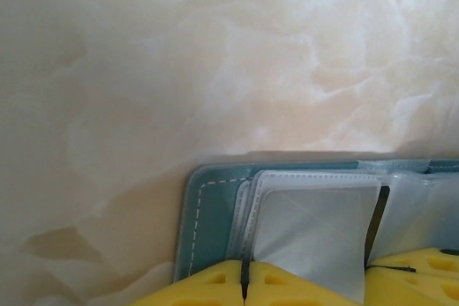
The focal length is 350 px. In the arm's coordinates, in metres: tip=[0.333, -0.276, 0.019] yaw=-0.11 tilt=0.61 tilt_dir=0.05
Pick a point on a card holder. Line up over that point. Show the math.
Card holder: pixel (205, 220)
Spot straight below the gripper: (232, 266)
Gap right in the picture ≈ -0.009 m
Gap up in the picture ≈ 0.019 m
Picture right, in the arm's axes = (cos(yaw), sin(yaw)) = (cos(-0.11), sin(-0.11)) = (0.994, -0.110)
Picture up, in the arm's axes = (-sin(yaw), cos(yaw)) = (0.110, 0.994)
Move = gap right · picture right + gap up · picture up = -0.009 · (0.994, -0.110) + 0.019 · (0.110, 0.994) = (-0.007, 0.020) m
New position = tip + move = (0.333, -0.276) + (-0.007, 0.020) = (0.326, -0.256) m
Distance to move = √((-0.007)² + 0.020²) = 0.021 m
Lined up to begin with (within 0.02 m)? 0.021 ≥ 0.02, so no
